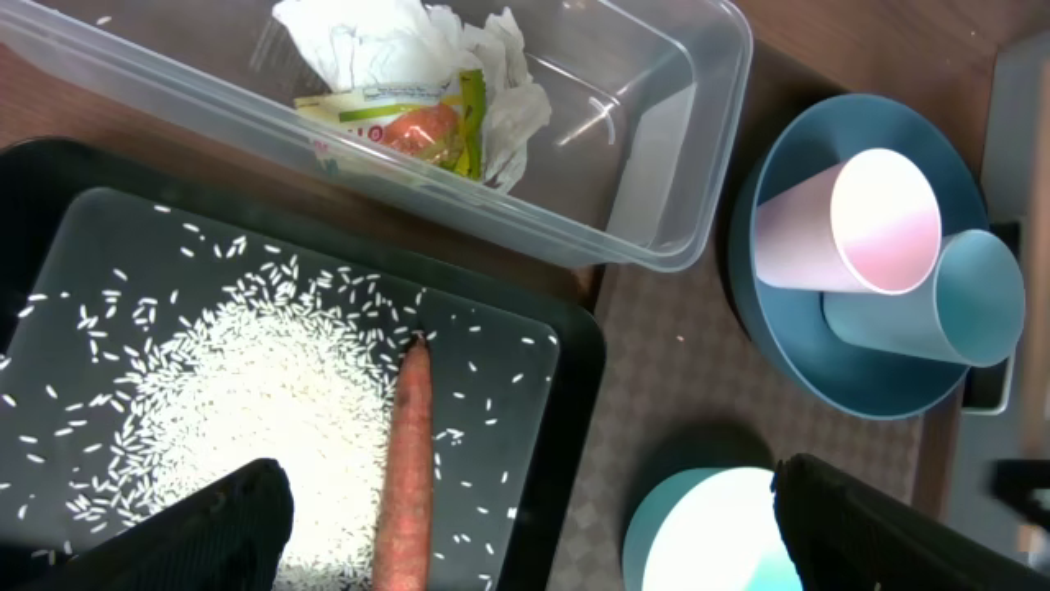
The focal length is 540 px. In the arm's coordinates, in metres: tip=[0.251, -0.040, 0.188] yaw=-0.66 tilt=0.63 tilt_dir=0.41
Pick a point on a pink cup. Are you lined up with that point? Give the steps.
Pink cup: at (822, 227)
Spot straight below the gripper: (407, 392)
Gap right in the picture ≈ 0.197 m
Gap up in the picture ≈ 0.085 m
Picture right, in the arm's axes = (cos(yaw), sin(yaw)) = (cos(-0.66), sin(-0.66)) = (0.790, -0.613)
Picture up, in the arm's axes = (-sin(yaw), cos(yaw)) = (0.613, 0.790)
Move = gap right × picture right + gap up × picture up = 0.197 × (0.790, -0.613) + 0.085 × (0.613, 0.790) = (0.208, -0.054) m
Target = tip + move = (0.251, -0.040) + (0.208, -0.054) = (0.459, -0.094) m
Distance to move = √(0.208² + (-0.054)²) = 0.215 m
Lined up (within 0.02 m)? 0.215 ≥ 0.02, so no
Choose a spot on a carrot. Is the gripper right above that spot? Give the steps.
Carrot: at (399, 565)
Spot straight below the gripper: (407, 392)
Gap right in the picture ≈ -0.002 m
Gap up in the picture ≈ -0.080 m
Picture right, in the arm's axes = (cos(yaw), sin(yaw)) = (cos(-0.66), sin(-0.66)) = (0.790, -0.613)
Picture up, in the arm's axes = (-sin(yaw), cos(yaw)) = (0.613, 0.790)
Move = gap right × picture right + gap up × picture up = -0.002 × (0.790, -0.613) + (-0.080) × (0.613, 0.790) = (-0.051, -0.062) m
Target = tip + move = (0.251, -0.040) + (-0.051, -0.062) = (0.200, -0.102) m
Distance to move = √((-0.051)² + (-0.062)²) = 0.080 m
Lined up (within 0.02 m)? 0.080 ≥ 0.02, so no
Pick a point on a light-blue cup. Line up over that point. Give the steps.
Light-blue cup: at (963, 319)
Spot straight below the gripper: (407, 392)
Gap right in the picture ≈ 0.315 m
Gap up in the picture ≈ 0.042 m
Picture right, in the arm's axes = (cos(yaw), sin(yaw)) = (cos(-0.66), sin(-0.66)) = (0.790, -0.613)
Picture up, in the arm's axes = (-sin(yaw), cos(yaw)) = (0.613, 0.790)
Move = gap right × picture right + gap up × picture up = 0.315 × (0.790, -0.613) + 0.042 × (0.613, 0.790) = (0.275, -0.160) m
Target = tip + move = (0.251, -0.040) + (0.275, -0.160) = (0.526, -0.200) m
Distance to move = √(0.275² + (-0.160)²) = 0.318 m
Lined up before the move (within 0.02 m)? 0.318 ≥ 0.02, so no
